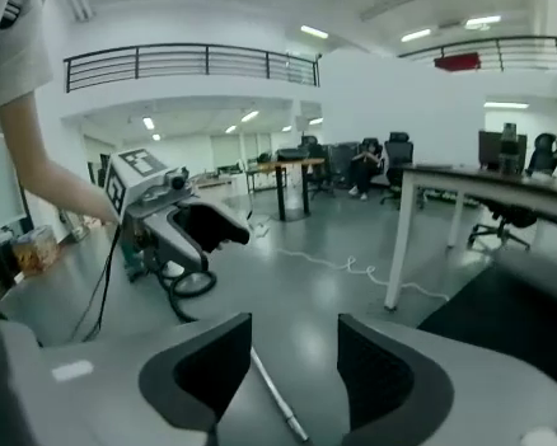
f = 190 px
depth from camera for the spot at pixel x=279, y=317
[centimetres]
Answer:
89.0
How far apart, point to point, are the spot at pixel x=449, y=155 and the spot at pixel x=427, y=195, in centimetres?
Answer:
75.1
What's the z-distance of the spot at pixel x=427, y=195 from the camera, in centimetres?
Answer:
268.5
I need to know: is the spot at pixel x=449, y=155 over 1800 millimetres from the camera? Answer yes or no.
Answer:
yes
